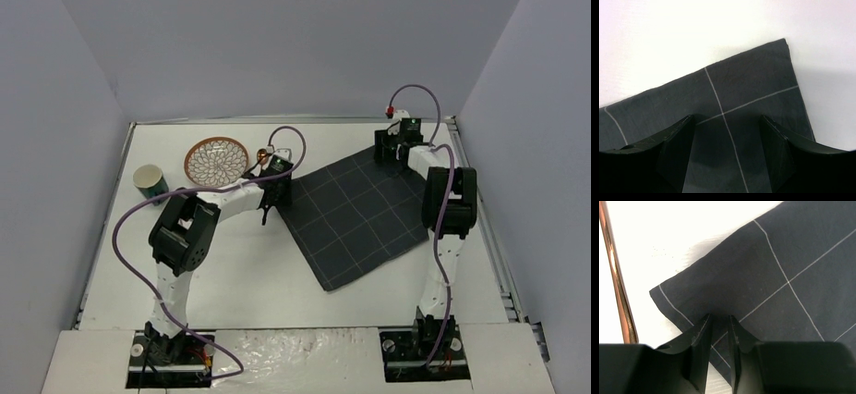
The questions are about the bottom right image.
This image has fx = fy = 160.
Operator: What depth does the camera see pixel (796,302) at?
Robot: 16 centimeters
Operator: How far do you reckon the copper spoon seen at (617,282) is from pixel (709,304)?
Robot: 8 centimeters
Operator: does the camera sit more than 9 centimeters from pixel (649,271)
Robot: Yes
Operator: Please determine how far apart pixel (680,231) and pixel (744,236) are.
Robot: 5 centimeters
Operator: I'd like the distance from the camera to the copper spoon seen at (617,282).
Robot: 13 centimeters
Operator: Find the distance between pixel (709,304) and the camera.
Robot: 14 centimeters
Operator: Tell me the distance between pixel (796,302) and pixel (768,221).
Robot: 8 centimeters
Operator: what is distance of pixel (768,221) to the camera
Robot: 13 centimeters
